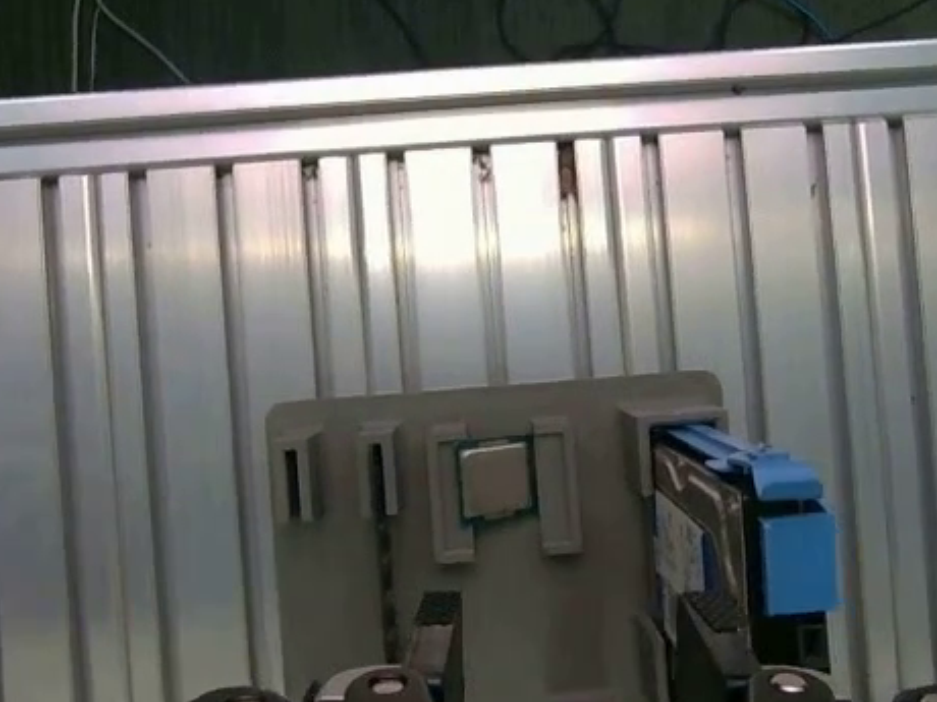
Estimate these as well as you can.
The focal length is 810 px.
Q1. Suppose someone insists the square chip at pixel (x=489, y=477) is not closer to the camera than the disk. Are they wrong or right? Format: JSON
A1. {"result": "right"}

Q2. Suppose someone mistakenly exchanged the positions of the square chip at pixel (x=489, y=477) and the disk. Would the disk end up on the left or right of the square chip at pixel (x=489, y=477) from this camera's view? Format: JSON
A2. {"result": "left"}

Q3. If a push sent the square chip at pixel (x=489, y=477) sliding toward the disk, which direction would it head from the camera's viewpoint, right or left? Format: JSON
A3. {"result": "right"}

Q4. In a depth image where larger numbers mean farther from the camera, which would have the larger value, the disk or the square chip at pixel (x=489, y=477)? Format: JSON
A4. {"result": "the square chip"}

